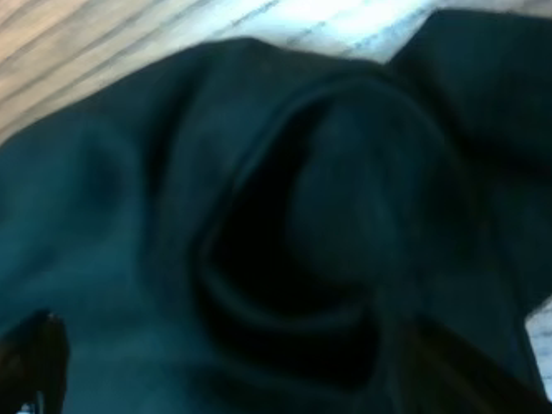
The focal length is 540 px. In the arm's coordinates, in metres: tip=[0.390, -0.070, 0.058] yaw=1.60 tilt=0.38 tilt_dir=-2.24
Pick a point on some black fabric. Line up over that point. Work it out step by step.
Black fabric: at (277, 201)
Where the gripper would land: (292, 226)
Gap right in the picture ≈ -0.005 m
Gap up in the picture ≈ 0.007 m
Picture right, in the arm's axes = (cos(yaw), sin(yaw)) = (cos(1.60), sin(1.60)) = (-0.029, 1.000)
Picture up, in the arm's axes = (-sin(yaw), cos(yaw)) = (-1.000, -0.029)
Move = gap right × picture right + gap up × picture up = -0.005 × (-0.029, 1.000) + 0.007 × (-1.000, -0.029) = (-0.007, -0.005) m
Goal = tip + move = (0.390, -0.070) + (-0.007, -0.005) = (0.383, -0.075) m
Distance to move = √((-0.007)² + (-0.005)²) = 0.009 m
Lined up already (within 0.02 m)? 0.009 < 0.02, so yes
